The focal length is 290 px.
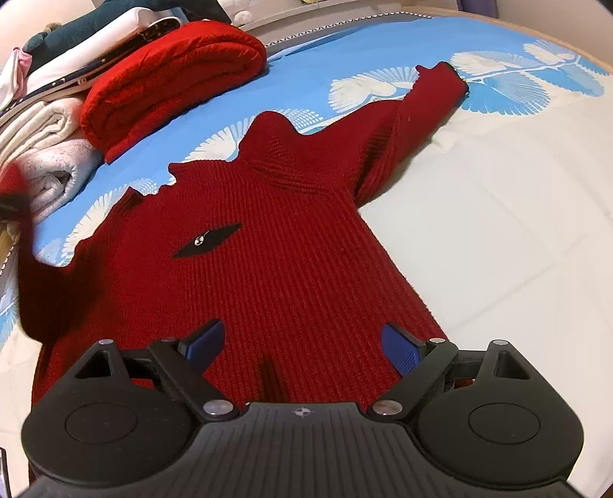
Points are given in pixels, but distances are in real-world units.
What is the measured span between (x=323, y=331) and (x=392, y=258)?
3.34 inches

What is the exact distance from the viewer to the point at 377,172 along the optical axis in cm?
26.3

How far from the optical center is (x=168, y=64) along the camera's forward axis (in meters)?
0.565

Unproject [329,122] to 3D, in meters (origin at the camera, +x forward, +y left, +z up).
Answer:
(0.395, -0.039, 0.202)

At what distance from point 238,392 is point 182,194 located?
0.905ft

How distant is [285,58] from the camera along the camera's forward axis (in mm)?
769

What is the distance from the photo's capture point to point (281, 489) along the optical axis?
3.5 centimetres

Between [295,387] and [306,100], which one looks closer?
[295,387]

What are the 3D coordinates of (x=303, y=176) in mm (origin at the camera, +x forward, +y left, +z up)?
(288, 1, 84)

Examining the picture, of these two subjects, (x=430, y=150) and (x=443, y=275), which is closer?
(x=443, y=275)

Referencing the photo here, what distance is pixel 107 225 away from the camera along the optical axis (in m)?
0.365

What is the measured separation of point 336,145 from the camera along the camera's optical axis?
305 mm

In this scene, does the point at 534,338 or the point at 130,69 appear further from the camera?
the point at 130,69

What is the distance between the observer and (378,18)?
923 mm

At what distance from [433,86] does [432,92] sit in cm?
2.4

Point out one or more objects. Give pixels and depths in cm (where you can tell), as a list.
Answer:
- dark red knitted sweater [276,253]: 24.1 cm
- lifted sleeve [50,284]
- folded bright red knit [172,77]: 60.5 cm

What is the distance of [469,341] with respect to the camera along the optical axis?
16.4cm

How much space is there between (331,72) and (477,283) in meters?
0.576
